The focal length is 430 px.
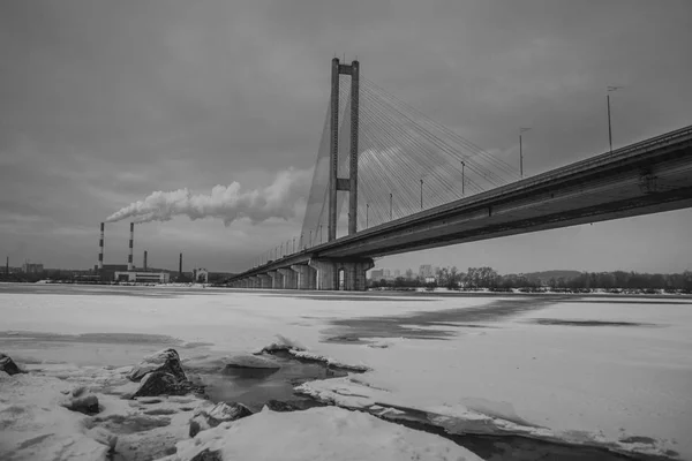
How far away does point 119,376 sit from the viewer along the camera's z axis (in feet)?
24.7

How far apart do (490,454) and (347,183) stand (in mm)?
70582

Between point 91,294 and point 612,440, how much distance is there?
154ft

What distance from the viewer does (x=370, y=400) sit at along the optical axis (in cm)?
619

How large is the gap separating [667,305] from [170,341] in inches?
1476

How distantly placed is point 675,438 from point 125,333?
13.5 meters

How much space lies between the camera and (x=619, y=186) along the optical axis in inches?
1298

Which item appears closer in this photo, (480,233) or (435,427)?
(435,427)

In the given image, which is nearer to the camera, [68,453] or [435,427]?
[68,453]

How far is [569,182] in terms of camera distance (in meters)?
36.3

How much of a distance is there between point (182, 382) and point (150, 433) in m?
2.12

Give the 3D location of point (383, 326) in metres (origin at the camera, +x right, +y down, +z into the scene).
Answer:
(1.41, 3.63, 16.03)

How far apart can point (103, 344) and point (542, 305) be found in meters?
31.0

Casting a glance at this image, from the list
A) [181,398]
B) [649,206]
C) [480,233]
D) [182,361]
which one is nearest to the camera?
[181,398]

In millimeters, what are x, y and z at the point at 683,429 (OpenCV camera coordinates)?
(3875, 2285, 4883)

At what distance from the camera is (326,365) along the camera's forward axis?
898 centimetres

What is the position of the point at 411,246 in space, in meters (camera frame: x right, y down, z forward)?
(11.53, 2.76, 75.25)

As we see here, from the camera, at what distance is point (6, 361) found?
6973mm

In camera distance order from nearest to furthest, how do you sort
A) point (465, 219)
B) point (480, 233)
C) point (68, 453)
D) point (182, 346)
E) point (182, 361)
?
point (68, 453) → point (182, 361) → point (182, 346) → point (465, 219) → point (480, 233)

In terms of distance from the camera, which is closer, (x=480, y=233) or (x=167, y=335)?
(x=167, y=335)

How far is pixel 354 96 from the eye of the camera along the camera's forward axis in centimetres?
7406

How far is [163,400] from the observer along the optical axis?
6.30m

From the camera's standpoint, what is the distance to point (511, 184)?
40875mm
